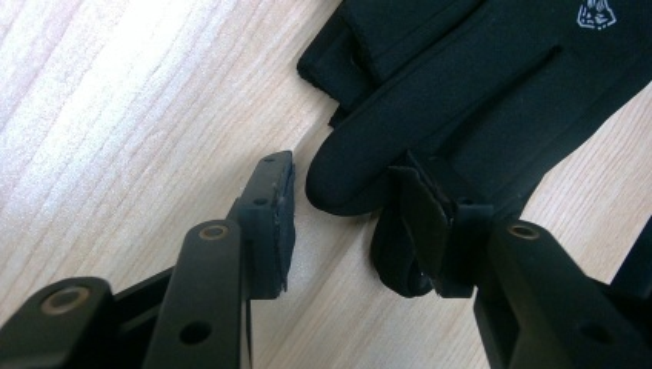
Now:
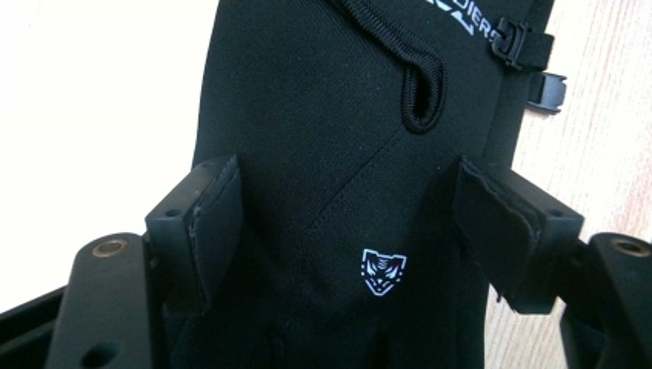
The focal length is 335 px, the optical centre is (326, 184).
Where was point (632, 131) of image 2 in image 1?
out of view
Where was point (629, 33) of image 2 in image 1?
out of view
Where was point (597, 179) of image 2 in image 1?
out of view
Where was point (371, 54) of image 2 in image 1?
out of view
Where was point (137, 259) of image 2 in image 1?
on the gripper
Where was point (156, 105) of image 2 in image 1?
out of view
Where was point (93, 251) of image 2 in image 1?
on the gripper
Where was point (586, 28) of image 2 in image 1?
out of view
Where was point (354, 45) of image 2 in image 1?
out of view
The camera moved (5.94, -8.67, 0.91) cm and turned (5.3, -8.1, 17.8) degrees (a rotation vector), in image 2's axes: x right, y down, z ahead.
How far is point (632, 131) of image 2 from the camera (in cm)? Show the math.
Match in image 1: out of view, so can't triangulate
Depth: about 12.3 cm
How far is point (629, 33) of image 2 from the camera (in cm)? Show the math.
Match in image 1: out of view, so can't triangulate
Depth: about 12.6 cm
